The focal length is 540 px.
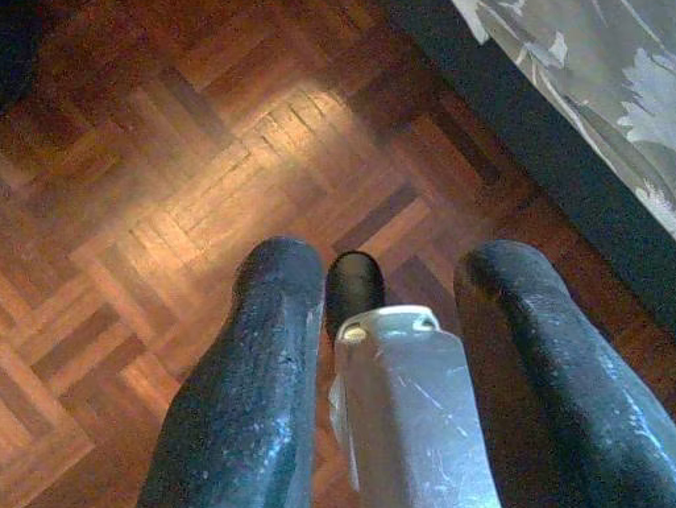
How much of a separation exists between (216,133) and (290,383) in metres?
0.65

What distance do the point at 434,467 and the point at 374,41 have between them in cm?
61.1

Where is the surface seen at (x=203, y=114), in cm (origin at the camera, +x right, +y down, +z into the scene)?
(-17.1, -17.8, 67.1)

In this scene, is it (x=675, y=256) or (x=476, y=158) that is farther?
(x=476, y=158)

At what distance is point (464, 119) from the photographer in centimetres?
66.8

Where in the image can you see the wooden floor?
(124, 226)

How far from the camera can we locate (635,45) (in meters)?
0.35

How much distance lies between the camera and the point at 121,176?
67.2 centimetres

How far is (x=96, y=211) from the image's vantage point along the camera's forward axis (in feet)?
2.20

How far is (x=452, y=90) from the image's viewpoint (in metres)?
0.67

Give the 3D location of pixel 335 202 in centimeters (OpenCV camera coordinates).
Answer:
(-0.4, -6.5, 66.6)

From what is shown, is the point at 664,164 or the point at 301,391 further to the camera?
the point at 664,164

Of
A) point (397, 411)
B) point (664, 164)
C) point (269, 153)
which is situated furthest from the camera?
point (269, 153)

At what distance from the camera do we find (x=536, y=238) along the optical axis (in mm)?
666

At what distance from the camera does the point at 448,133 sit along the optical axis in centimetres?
66.8

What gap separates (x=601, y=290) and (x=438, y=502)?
60.2 cm

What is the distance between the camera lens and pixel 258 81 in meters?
0.67

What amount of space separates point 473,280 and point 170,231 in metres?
0.62
